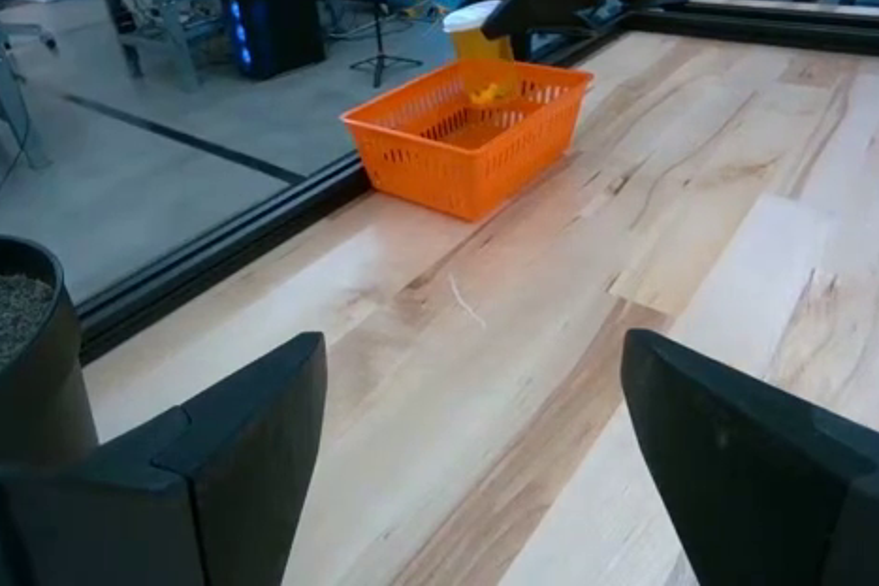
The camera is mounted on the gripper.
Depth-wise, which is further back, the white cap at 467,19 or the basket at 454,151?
white cap
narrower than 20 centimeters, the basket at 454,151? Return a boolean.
True
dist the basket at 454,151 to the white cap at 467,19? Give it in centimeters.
11.5
